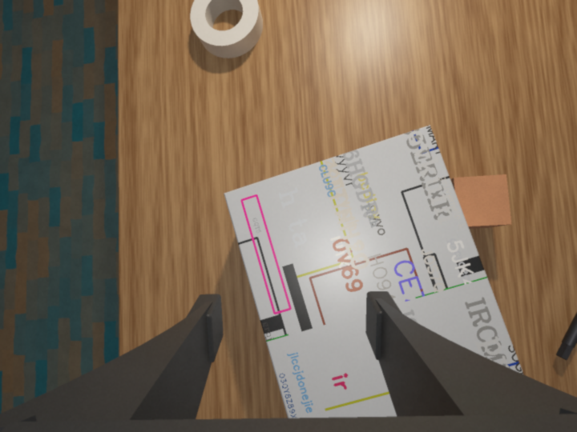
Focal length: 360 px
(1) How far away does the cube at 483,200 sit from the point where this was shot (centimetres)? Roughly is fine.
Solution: 24
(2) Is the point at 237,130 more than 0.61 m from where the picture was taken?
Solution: No
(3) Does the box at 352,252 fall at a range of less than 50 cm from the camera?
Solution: Yes
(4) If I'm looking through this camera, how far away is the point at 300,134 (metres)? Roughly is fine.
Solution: 0.30
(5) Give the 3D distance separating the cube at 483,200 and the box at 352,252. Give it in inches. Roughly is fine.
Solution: 4
